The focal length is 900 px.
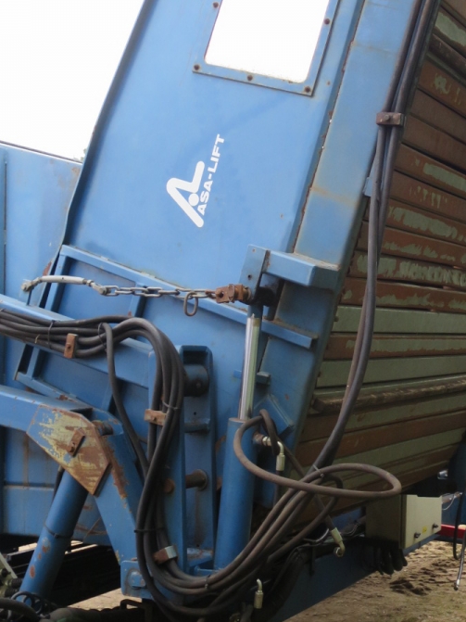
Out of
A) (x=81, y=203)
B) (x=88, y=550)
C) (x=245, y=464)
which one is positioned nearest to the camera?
(x=245, y=464)

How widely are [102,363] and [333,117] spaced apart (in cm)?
113

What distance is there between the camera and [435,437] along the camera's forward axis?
457cm

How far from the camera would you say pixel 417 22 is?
2821mm

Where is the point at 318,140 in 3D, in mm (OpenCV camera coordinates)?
(278, -555, 2878)

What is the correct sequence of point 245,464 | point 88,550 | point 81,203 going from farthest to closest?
point 88,550, point 81,203, point 245,464

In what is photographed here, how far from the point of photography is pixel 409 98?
283 cm

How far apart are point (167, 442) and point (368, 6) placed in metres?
1.56

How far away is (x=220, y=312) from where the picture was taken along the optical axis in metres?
2.94

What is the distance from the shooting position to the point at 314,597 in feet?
14.6

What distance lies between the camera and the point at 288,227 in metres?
2.89

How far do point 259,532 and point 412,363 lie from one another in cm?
135

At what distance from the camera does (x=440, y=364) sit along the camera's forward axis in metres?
4.19

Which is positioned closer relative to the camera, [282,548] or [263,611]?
[282,548]

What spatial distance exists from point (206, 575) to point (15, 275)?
141 cm

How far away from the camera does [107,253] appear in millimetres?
3240

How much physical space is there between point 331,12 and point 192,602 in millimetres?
1981

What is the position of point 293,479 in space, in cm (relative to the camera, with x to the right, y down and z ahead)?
(19, 52, 281)

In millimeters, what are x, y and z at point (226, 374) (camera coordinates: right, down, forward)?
(-20, 206, 2953)

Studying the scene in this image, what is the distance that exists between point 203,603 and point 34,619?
0.53 metres

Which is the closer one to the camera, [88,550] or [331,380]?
[331,380]

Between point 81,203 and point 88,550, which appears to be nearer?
point 81,203

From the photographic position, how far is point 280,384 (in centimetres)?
292
